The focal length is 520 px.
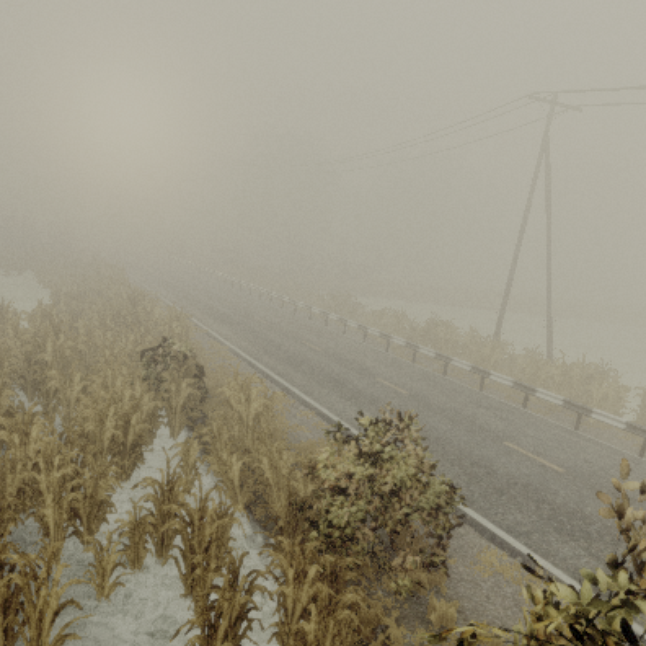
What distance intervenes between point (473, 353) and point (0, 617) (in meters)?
20.8

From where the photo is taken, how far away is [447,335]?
963 inches

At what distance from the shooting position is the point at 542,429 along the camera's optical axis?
15.8m

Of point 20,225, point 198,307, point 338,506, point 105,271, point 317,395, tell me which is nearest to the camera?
point 338,506

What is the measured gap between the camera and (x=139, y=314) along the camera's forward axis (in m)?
19.6

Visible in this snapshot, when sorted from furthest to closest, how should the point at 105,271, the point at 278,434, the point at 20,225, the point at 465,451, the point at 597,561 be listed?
the point at 20,225
the point at 105,271
the point at 465,451
the point at 278,434
the point at 597,561

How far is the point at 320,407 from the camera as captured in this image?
1532 cm

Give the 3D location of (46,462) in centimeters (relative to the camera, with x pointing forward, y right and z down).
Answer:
(779, -442, 223)

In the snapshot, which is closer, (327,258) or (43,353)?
(43,353)

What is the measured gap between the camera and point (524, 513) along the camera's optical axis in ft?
33.8

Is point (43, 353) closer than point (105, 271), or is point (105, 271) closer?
point (43, 353)

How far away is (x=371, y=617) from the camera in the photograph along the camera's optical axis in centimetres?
683

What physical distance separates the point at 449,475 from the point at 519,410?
7150 millimetres

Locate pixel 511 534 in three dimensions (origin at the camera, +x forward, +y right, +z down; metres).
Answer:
(9.50, 3.42, 3.89)

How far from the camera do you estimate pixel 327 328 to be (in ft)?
95.0

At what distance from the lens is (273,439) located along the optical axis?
1195 centimetres

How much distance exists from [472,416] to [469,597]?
863 cm

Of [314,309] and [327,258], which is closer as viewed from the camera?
[314,309]

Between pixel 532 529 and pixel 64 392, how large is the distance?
1041 cm

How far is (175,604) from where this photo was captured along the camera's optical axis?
704cm
